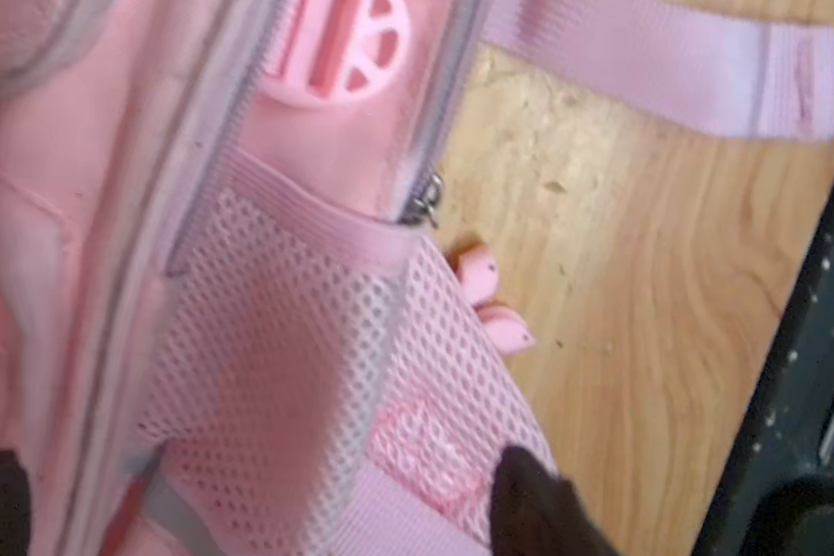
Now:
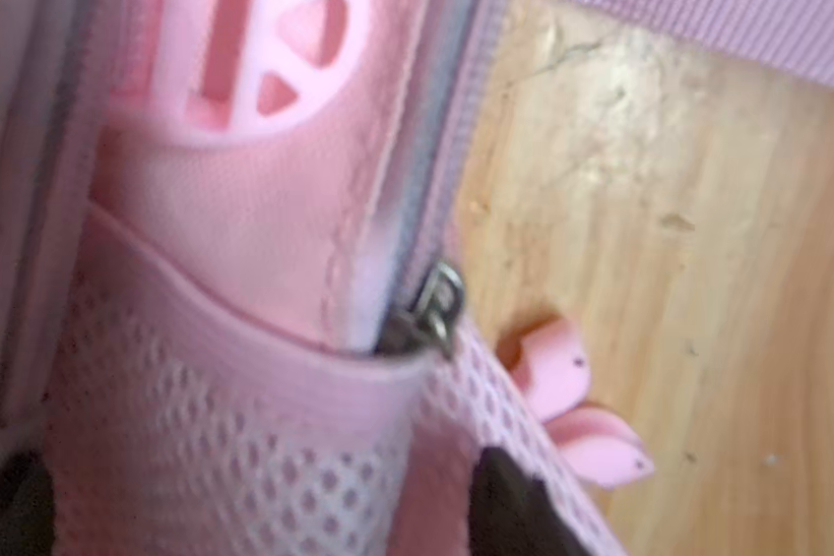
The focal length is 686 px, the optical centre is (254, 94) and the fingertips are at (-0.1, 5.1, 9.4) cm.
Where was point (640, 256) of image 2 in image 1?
[533, 207]
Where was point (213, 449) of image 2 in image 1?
[311, 277]
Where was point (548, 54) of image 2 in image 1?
[484, 76]
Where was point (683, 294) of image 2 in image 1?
[558, 234]
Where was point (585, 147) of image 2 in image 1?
[504, 136]
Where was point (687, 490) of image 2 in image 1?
[556, 367]
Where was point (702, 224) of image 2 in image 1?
[570, 189]
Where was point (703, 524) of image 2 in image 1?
[566, 392]
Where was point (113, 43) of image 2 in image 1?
[272, 47]
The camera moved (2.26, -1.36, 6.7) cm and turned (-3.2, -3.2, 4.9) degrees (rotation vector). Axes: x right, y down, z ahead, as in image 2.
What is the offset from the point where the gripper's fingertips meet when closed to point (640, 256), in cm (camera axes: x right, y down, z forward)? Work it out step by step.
Match in image 1: (533, 207)
Lens distortion: small
Without the rotation = (533, 207) rotated by (3.2, 3.2, -4.9) degrees = (584, 144)
Shift in y = 144 - 256 = -112 px
Pixels from centre = 144 - 94 = 50 px
Depth = (focal length × move down - pixels from centre × move ahead) / shift = (686 × (-1.36) - 50 × 6.7) / (-112) = (-932.96 - 335) / (-112) = -1267.96 / (-112) = 11.3 cm
Right of the camera ≈ 6.4 cm
Down from the camera ≈ 2.5 cm
Offset = (right, down, depth) - fingertips = (6.4, 2.5, 11.3) - (-0.1, 5.1, 9.4) = (6.5, -2.6, 1.9) cm
Is that point where the fingertips would close? no
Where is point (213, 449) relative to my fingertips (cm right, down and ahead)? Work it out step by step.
Match in image 1: (311, 277)
Lens distortion: small
Without the rotation = (311, 277) rotated by (3.2, 3.2, -4.9) degrees = (363, 231)
Shift in y = 231 - 449 = -218 px
Pixels from centre = 231 - 94 = 137 px
Depth = (focal length × move down - pixels from centre × move ahead) / shift = (686 × (-1.36) - 137 × 6.7) / (-218) = (-932.96 - 917.9) / (-218) = -1850.86 / (-218) = 8.5 cm
Right of the camera ≈ -0.5 cm
Down from the camera ≈ 4.1 cm
Offset = (right, down, depth) - fingertips = (-0.5, 4.1, 8.5) - (-0.1, 5.1, 9.4) = (-0.4, -1.0, -0.9) cm
Is that point where the fingertips would close? maybe
